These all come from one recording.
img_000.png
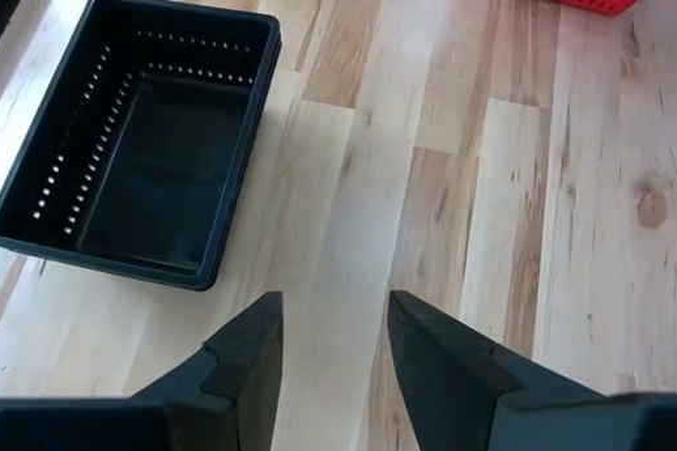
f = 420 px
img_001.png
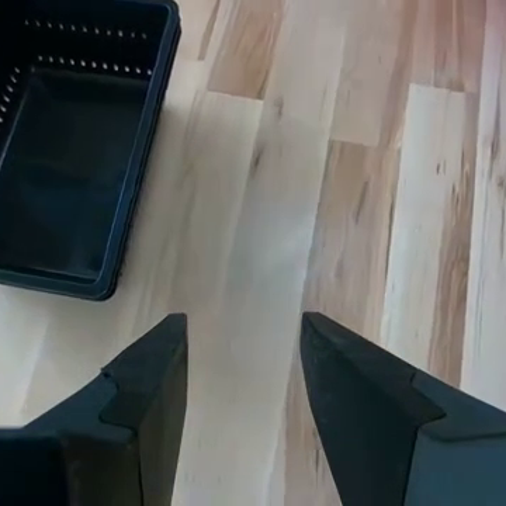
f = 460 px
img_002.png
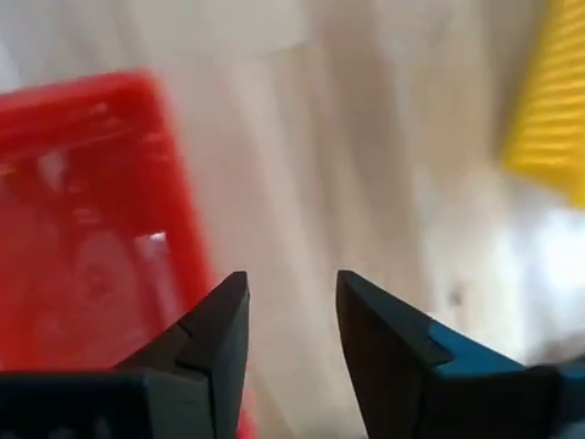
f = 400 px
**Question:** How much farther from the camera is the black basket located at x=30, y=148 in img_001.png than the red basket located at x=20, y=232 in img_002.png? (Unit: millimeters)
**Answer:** 100 mm

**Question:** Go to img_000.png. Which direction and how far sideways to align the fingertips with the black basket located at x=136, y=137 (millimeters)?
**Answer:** Left: 122 mm

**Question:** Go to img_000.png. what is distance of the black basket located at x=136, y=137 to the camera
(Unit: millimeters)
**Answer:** 283 mm

